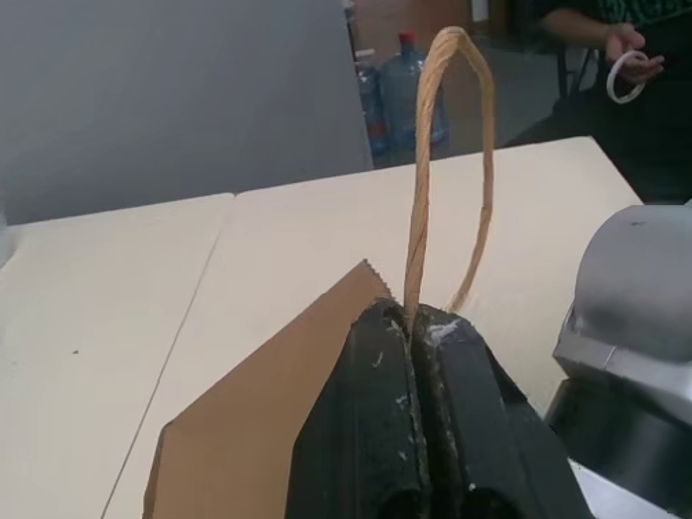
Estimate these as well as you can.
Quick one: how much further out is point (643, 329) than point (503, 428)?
3.3 inches.
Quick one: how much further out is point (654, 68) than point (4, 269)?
13.1 inches.
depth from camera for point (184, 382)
15.3 inches.
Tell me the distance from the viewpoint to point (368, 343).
3.1 inches.
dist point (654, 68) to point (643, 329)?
37.8 inches.
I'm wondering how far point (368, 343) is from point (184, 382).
13.4 inches.
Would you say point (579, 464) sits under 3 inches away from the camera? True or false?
False.
